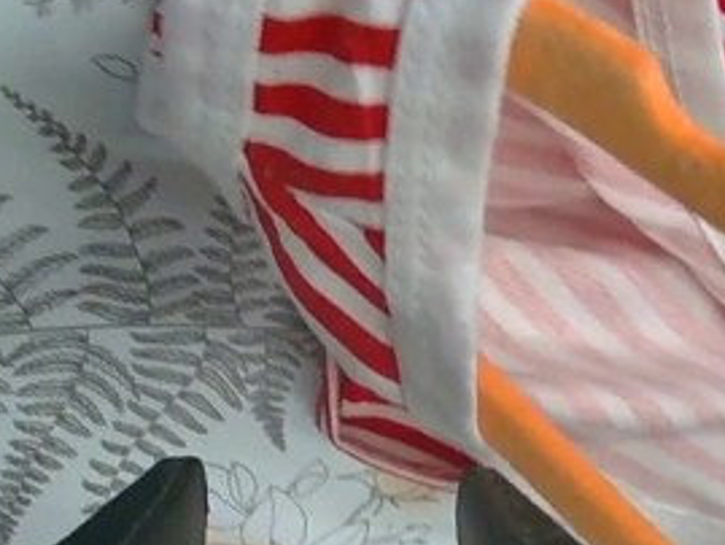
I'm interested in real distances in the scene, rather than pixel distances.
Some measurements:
Prompt: Work out how far point (300, 395) is from point (610, 322).
Response: 7.5 cm

Prompt: Need depth of point (324, 66) from the camera.
Response: 14.6 cm

Prompt: i need the depth for point (402, 484)
Response: 25.1 cm

Prompt: For this image, determine the depth of point (92, 133).
Response: 21.7 cm

Prompt: How far away from the viewer does point (300, 395) sit?
Response: 24.0 cm

